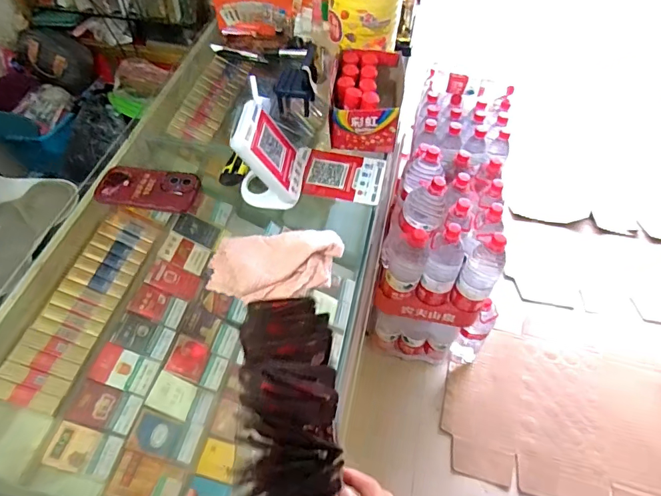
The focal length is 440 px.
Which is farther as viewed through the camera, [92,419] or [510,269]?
[510,269]

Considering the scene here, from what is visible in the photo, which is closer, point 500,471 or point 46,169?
point 500,471

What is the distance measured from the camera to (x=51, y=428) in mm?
645

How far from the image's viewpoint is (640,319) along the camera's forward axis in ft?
5.820

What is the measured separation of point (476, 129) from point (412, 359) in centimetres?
79.2

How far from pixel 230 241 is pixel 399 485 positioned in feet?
3.470

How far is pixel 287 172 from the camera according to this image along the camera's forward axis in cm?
71.7

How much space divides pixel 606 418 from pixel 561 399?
0.154m

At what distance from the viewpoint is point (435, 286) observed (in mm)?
1153

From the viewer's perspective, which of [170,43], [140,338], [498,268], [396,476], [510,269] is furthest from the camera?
[510,269]

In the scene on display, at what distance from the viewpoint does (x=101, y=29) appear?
147.1 centimetres

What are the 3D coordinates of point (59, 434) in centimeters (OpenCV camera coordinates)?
(-38.7, 26.6, 63.4)

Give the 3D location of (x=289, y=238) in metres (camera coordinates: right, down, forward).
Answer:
(-0.061, -0.014, 0.659)

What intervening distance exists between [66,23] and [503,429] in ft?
6.422

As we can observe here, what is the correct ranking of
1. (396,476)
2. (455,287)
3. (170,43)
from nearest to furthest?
(455,287)
(396,476)
(170,43)

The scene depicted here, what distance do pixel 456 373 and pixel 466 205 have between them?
0.749 m

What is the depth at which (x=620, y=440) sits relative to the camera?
4.826 ft

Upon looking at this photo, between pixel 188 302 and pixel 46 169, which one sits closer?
pixel 188 302

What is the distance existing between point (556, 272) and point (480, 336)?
2.241 feet

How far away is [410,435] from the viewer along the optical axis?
143.7 centimetres

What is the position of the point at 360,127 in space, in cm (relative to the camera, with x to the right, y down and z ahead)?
(5.2, -20.7, 76.5)

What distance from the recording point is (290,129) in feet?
3.534

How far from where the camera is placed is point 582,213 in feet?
6.520
